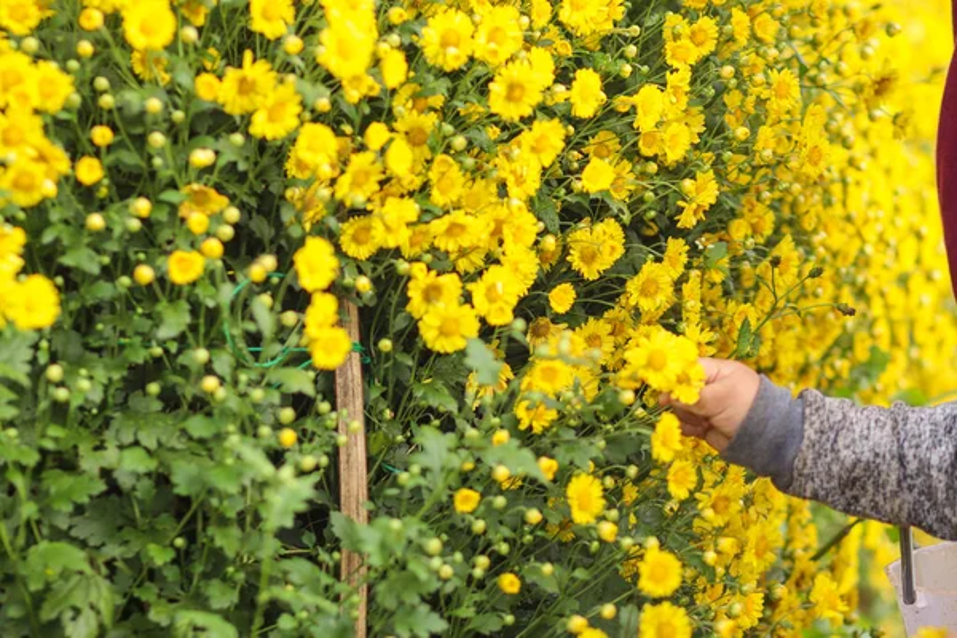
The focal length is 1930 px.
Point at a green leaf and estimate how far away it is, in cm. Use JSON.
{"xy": [53, 562], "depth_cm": 143.0}
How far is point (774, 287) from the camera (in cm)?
204.7
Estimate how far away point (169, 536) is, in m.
1.507
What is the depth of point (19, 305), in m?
1.422
